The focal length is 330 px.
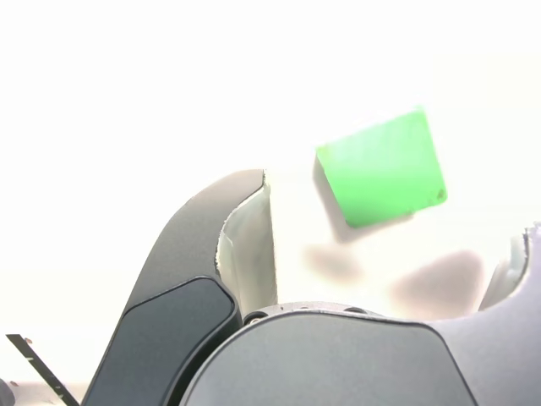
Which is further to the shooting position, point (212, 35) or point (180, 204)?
point (180, 204)

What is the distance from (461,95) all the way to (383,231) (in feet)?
0.249

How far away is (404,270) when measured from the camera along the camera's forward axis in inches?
7.42

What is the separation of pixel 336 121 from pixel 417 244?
0.082m

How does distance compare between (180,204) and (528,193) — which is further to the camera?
(180,204)

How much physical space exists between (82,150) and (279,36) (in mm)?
134

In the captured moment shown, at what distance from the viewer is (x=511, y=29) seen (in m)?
0.124

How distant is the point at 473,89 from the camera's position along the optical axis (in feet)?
0.447

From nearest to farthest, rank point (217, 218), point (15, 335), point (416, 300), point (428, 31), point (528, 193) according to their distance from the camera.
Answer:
point (217, 218)
point (428, 31)
point (528, 193)
point (416, 300)
point (15, 335)

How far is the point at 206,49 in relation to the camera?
0.499 feet

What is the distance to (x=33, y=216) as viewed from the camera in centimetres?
23.3

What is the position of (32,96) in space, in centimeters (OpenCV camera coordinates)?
(-13.4, -6.1, 18.5)

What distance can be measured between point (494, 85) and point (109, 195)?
0.213 meters

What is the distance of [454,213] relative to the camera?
0.165 meters

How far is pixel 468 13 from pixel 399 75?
0.102 feet

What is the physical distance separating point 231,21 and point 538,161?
0.149 metres

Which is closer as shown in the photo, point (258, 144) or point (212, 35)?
point (212, 35)

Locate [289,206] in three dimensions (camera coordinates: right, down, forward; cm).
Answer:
(1.2, 0.2, 18.4)

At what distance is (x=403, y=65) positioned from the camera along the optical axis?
0.138 meters

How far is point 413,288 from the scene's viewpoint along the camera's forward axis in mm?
193

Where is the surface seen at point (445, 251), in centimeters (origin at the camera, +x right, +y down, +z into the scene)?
(9.6, 2.6, 17.7)

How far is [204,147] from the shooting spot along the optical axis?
0.584 feet

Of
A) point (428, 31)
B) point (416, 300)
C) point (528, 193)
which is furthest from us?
point (416, 300)
